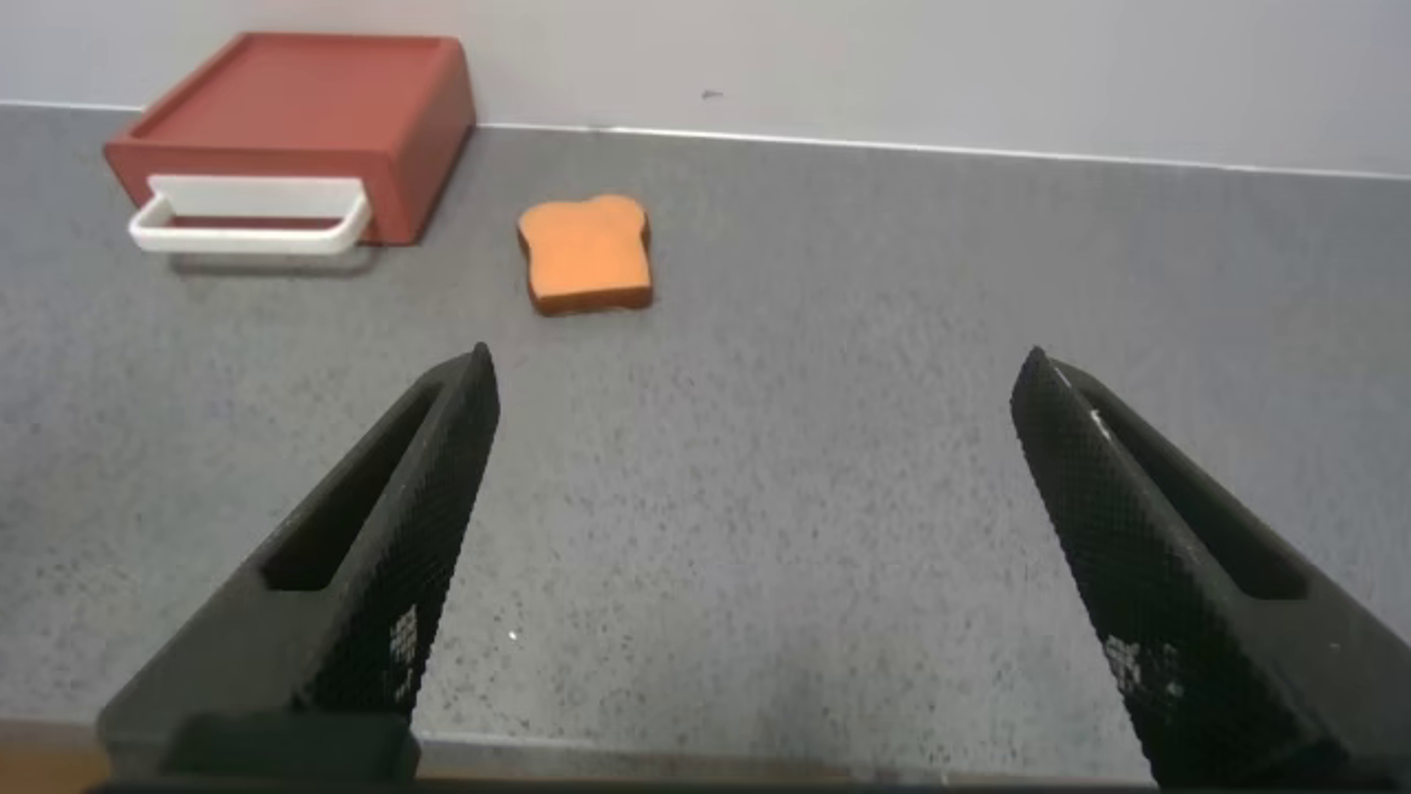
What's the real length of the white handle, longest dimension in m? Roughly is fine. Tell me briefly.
The span of the white handle along its longest direction is 0.16 m.
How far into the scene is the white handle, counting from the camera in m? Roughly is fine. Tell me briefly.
The white handle lies at roughly 0.51 m from the camera.
